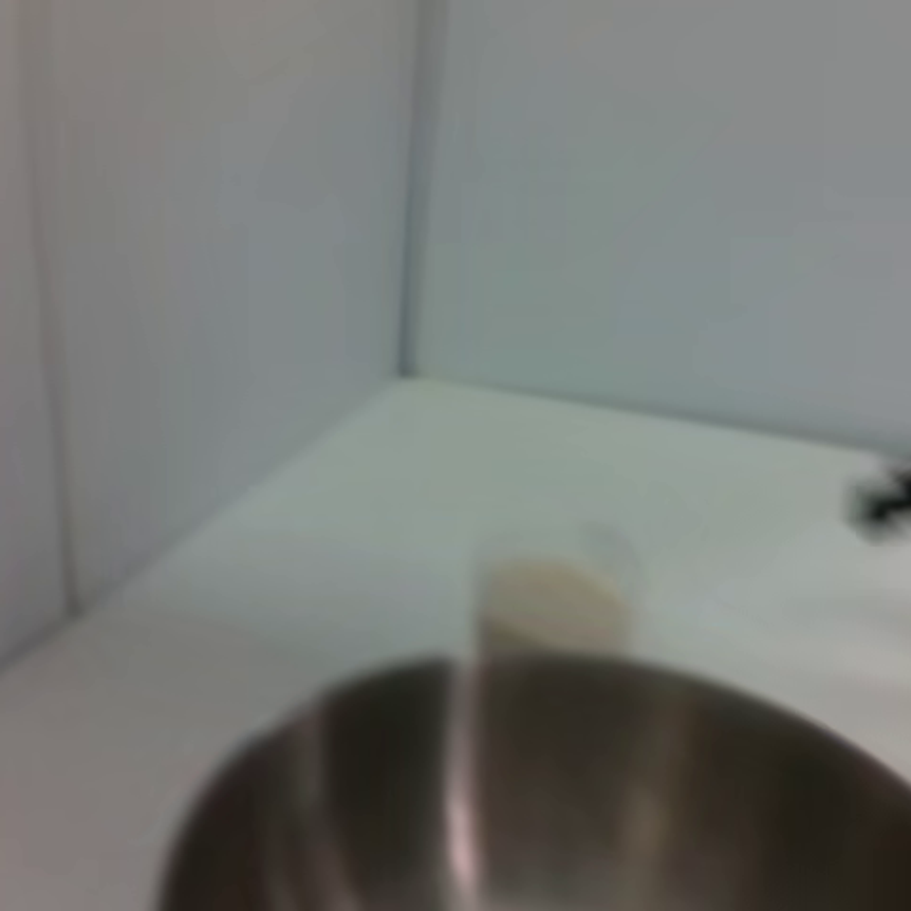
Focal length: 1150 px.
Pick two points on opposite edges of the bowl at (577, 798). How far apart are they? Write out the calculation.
True size ≈ 20.0 cm
Opposite edges: (213, 780), (900, 780)
Apparent size = 900 - 213 = 687 px
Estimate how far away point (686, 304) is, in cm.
78.5
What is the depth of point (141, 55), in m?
0.514
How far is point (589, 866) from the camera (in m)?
0.396
